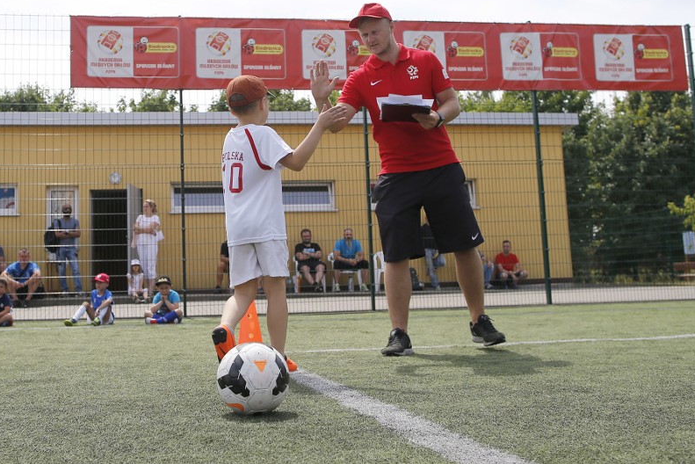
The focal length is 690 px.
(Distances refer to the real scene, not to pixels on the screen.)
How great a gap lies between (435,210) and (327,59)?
5316mm

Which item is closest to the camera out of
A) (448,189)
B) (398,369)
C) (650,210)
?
(398,369)

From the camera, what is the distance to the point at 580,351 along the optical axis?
400 centimetres

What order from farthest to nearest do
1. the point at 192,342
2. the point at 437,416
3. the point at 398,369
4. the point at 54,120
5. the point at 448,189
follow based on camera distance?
the point at 54,120
the point at 192,342
the point at 448,189
the point at 398,369
the point at 437,416

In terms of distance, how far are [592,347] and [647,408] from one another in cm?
192

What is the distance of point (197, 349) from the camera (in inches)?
185

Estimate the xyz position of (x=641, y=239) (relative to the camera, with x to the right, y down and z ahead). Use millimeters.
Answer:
(5474, 139, 12867)

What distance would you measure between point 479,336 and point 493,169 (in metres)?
5.92

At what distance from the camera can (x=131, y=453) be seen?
1911mm

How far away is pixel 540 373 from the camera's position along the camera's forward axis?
10.4ft

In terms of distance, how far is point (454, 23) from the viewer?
372 inches

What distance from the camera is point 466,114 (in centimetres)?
1163

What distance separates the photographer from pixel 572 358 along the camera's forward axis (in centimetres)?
373

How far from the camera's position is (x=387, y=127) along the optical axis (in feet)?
14.6

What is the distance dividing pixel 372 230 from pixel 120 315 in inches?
137

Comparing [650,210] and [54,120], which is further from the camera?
[650,210]

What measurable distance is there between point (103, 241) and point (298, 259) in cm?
283

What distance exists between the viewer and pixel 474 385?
9.49 feet

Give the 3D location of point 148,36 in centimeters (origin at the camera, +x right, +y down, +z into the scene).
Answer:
(-253, -249, 874)

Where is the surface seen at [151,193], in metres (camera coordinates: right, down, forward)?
(-3.24, -0.63, 11.38)

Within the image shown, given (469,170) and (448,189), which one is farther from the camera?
(469,170)

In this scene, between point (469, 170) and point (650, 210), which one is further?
point (650, 210)

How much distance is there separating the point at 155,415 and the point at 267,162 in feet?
4.46
